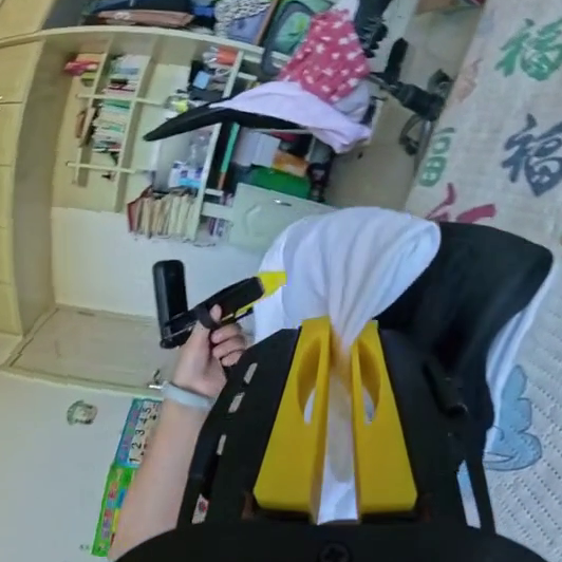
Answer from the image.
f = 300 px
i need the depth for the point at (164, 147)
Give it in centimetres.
199.7cm
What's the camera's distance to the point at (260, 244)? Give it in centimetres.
200.4cm
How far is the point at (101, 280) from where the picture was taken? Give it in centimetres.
243.0cm
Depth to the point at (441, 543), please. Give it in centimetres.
3.4cm
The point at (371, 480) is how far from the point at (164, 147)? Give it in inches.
92.6in
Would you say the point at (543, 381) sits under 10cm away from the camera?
no
